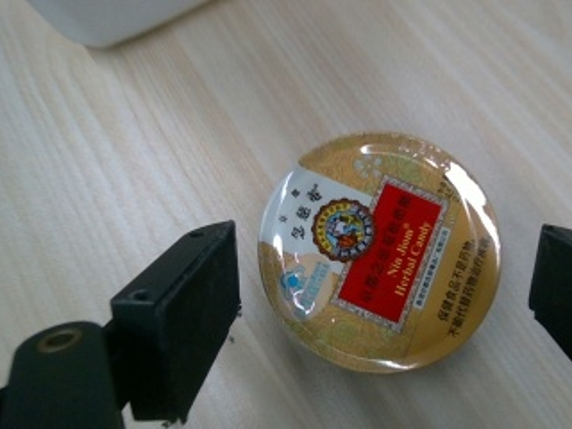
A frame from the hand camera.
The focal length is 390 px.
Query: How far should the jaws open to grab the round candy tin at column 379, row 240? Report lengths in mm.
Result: 68 mm.
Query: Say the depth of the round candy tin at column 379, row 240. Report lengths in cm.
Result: 11.1 cm.
